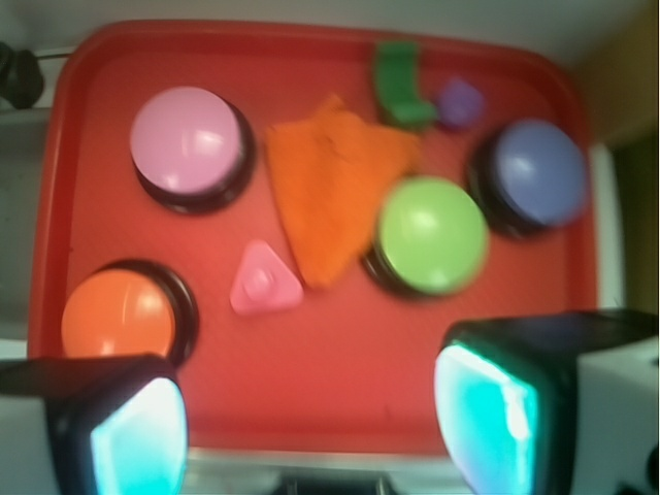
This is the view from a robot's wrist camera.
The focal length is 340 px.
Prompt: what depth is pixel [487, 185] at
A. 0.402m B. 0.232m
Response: B. 0.232m

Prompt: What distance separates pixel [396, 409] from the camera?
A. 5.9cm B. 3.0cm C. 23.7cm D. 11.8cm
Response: C. 23.7cm

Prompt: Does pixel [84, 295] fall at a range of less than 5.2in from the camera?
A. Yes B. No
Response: B. No

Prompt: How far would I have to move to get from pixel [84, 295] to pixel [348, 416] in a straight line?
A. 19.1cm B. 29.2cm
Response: A. 19.1cm

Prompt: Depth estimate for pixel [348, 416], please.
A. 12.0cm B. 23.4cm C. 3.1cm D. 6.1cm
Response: B. 23.4cm

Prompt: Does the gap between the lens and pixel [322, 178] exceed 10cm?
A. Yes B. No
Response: A. Yes

